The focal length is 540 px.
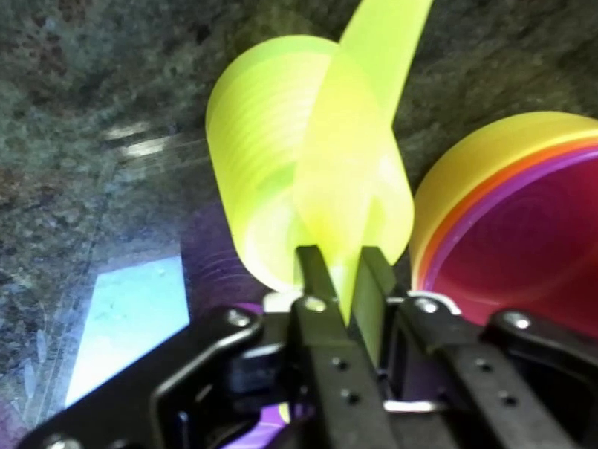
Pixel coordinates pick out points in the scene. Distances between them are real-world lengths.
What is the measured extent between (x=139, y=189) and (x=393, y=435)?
19.4 centimetres

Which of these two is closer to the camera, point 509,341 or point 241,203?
point 509,341

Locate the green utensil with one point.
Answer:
[352,128]

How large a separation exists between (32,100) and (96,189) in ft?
0.158

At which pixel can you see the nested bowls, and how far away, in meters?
(567, 224), 0.273 meters

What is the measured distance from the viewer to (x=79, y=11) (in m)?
0.199

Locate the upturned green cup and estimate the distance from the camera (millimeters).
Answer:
(255, 135), 183 millimeters

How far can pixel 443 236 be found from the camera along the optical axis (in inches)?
8.38

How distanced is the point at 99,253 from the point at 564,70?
0.226 metres

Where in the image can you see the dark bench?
[10,105]

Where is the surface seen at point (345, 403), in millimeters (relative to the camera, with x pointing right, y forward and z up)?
(7, 89, -29)

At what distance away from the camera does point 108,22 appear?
0.667 ft

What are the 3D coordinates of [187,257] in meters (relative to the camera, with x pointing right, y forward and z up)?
(-0.057, 0.274, -0.017)

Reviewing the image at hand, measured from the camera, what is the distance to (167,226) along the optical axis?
10.27 inches

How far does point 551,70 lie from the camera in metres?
0.243

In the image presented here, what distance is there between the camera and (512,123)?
23.9 centimetres

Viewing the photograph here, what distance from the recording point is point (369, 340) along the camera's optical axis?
14.8 centimetres

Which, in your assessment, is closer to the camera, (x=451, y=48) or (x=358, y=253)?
(x=358, y=253)

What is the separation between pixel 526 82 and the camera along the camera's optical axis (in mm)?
245

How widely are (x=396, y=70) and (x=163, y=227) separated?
156mm

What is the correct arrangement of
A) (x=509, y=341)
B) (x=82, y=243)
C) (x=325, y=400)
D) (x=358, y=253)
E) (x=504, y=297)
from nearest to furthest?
1. (x=325, y=400)
2. (x=509, y=341)
3. (x=358, y=253)
4. (x=82, y=243)
5. (x=504, y=297)
